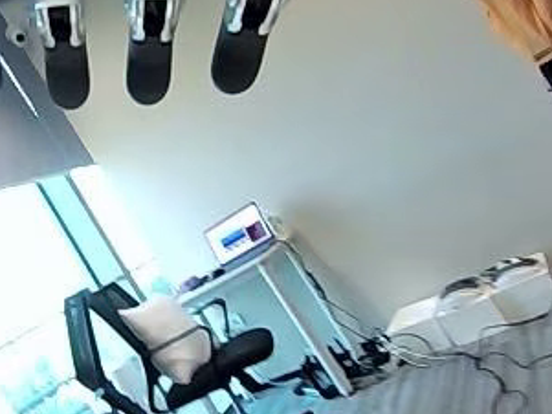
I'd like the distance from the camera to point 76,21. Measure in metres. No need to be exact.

I'd estimate 0.16 m.

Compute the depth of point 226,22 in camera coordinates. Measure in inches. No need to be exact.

About 7 in from the camera.

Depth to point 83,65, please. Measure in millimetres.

About 183 mm from the camera.

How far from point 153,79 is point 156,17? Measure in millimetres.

Estimated: 28 mm.

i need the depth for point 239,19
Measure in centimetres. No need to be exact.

It's roughly 17 cm from the lens.

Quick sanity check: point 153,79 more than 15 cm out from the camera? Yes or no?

yes

